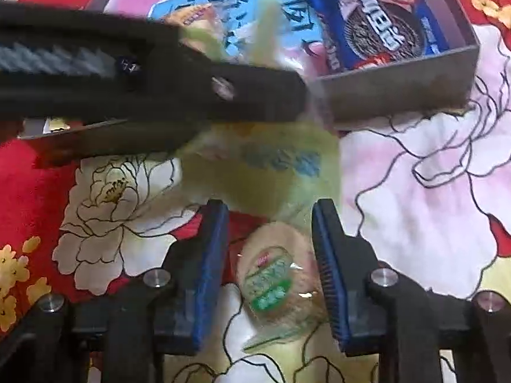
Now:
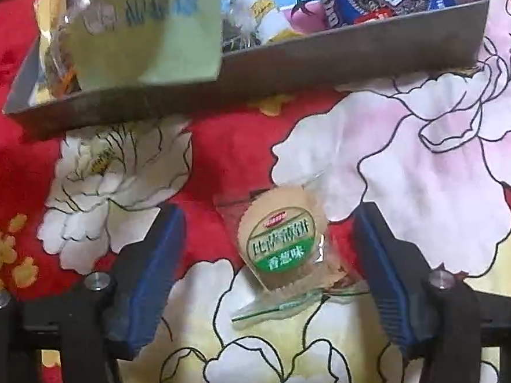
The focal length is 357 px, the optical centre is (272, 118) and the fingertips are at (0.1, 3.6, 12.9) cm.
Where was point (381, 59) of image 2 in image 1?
[378, 101]
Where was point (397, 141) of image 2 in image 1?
[392, 176]
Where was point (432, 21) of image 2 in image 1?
[427, 65]
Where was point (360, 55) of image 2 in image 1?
[359, 97]
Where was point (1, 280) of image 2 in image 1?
[14, 297]
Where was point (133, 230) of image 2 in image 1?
[147, 256]
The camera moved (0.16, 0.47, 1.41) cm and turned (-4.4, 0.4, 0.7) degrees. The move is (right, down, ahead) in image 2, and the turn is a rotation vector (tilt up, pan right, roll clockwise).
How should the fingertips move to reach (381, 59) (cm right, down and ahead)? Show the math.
Match in image 1: (378, 101)
Lens distortion: too large to triangulate
Depth ≈ 15.6 cm
Right of the camera ≈ 5.0 cm
Down from the camera ≈ -2.7 cm
Offset = (right, down, depth) - fingertips = (5.0, -2.7, 15.6) - (0.1, 3.6, 12.9) = (4.9, -6.3, 2.7) cm
Between the fingers? no
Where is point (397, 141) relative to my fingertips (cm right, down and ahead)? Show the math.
Match in image 1: (392, 176)
Lens distortion: small
With the camera's turn undone = (392, 176) rotated by (4.4, -0.4, -0.7) degrees = (389, 147)
Shift in x = 389 - 397 = -8 px, too small to triangulate
Depth ≈ 14.6 cm
Right of the camera ≈ 5.4 cm
Down from the camera ≈ 1.0 cm
Offset = (right, down, depth) - fingertips = (5.4, 1.0, 14.6) - (0.1, 3.6, 12.9) = (5.3, -2.6, 1.7) cm
Between the fingers? no
